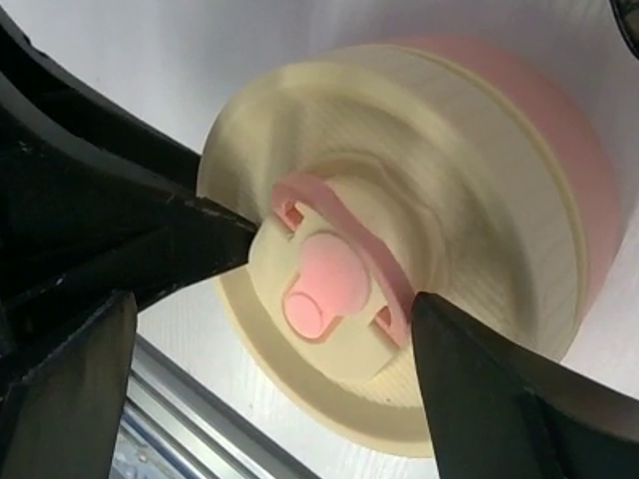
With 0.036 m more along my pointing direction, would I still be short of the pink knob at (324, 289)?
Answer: No
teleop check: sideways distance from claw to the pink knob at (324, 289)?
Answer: Maybe 0.015 m right.
